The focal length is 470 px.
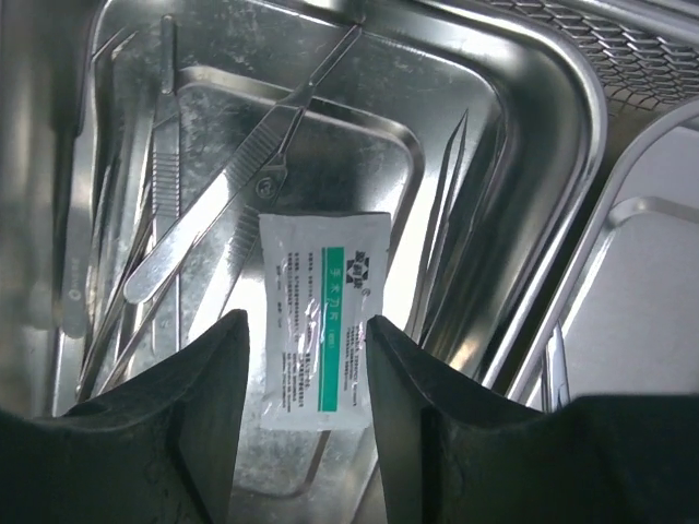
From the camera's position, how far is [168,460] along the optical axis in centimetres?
6.4

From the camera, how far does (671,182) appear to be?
7.09 inches

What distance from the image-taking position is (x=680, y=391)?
0.689 feet

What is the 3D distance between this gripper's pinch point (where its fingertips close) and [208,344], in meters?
0.044

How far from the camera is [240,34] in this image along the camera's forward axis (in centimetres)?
15.4

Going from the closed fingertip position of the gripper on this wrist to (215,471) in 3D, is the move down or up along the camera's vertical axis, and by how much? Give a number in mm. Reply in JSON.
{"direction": "down", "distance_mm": 23}

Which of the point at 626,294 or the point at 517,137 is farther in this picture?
the point at 626,294

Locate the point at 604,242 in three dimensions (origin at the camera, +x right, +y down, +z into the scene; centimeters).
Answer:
(9.7, -0.7, 18.6)

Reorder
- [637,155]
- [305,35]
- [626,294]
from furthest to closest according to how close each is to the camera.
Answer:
[626,294]
[305,35]
[637,155]

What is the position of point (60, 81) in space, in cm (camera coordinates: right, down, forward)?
(-9.4, -5.9, 14.6)

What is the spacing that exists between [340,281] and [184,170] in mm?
70

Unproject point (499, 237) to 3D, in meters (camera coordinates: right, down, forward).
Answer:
(0.051, -0.008, 0.167)

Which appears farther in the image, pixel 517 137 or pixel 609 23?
pixel 517 137

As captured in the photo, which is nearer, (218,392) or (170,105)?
(218,392)

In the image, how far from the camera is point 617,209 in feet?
0.595

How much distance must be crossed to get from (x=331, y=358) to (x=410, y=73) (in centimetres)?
10.9

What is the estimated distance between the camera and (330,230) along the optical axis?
173mm

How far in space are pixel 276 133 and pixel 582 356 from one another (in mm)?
153

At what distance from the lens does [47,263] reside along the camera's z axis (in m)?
0.172

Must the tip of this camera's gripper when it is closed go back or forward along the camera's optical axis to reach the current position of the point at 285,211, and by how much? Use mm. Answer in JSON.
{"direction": "forward", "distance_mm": 24}

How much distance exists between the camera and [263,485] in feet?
0.710

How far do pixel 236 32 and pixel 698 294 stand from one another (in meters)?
0.201

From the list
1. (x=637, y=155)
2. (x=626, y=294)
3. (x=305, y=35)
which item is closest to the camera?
(x=637, y=155)

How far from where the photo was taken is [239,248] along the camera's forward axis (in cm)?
17.6

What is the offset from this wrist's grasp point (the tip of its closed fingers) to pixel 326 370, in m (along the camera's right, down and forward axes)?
(0.004, 0.024, 0.040)

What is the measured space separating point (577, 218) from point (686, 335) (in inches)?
4.29

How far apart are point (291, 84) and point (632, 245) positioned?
0.463 feet
